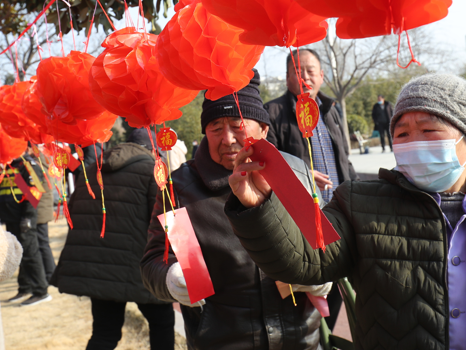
Next: overall length of the folded red paper card @ [291, 192]. (Unit: meters) Answer in JSON.
=> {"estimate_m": 0.25}
Before the grasp: does the red riddle slip @ [188, 253] fit within a 0.04 m grip aperture? Answer in JSON.
=> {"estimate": false}
length the red riddle slip @ [188, 253] please
(Unit: meters) Answer in JSON.
=> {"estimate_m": 0.26}
Guess how far the red riddle slip @ [188, 253] is from the lens. (Unit: meters) Answer in JSON.
=> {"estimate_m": 1.57}
